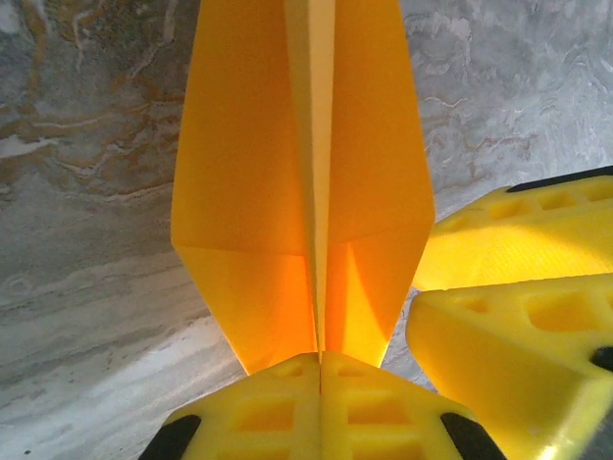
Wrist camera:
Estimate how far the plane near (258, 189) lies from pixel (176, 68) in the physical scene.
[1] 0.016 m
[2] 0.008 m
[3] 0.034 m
[3] 0.034 m
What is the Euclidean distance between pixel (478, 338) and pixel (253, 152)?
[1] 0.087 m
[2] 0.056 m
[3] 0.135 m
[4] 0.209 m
[2] 0.056 m
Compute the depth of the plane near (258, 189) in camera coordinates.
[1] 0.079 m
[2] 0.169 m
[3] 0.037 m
[1] 0.079 m
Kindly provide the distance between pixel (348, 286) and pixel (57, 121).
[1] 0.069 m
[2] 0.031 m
[1] 0.069 m
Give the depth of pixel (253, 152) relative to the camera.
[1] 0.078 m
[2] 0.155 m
[1] 0.078 m
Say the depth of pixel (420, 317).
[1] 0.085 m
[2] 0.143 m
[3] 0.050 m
[1] 0.085 m
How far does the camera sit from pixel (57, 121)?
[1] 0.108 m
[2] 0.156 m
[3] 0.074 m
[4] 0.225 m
[3] 0.074 m
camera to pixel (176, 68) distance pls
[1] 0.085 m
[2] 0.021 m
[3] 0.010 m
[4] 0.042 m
[1] 0.085 m
